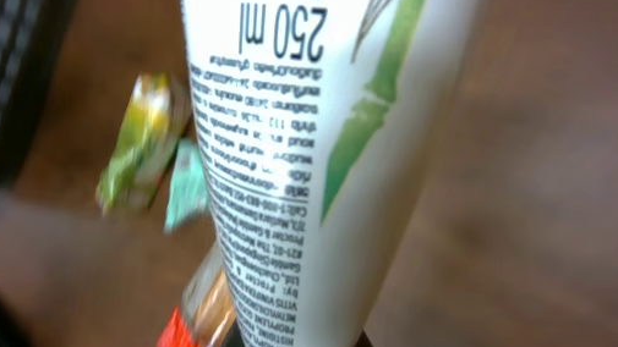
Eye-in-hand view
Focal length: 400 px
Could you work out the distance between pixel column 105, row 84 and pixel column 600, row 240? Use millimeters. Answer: around 515 millimeters
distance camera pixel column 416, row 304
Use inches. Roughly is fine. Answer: around 12 inches
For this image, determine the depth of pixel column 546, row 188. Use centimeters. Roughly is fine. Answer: around 28 centimeters
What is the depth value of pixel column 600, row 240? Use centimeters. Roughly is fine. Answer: around 26 centimeters
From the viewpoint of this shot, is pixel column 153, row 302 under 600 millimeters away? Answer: yes
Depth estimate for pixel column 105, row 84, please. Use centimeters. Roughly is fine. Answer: around 48 centimeters
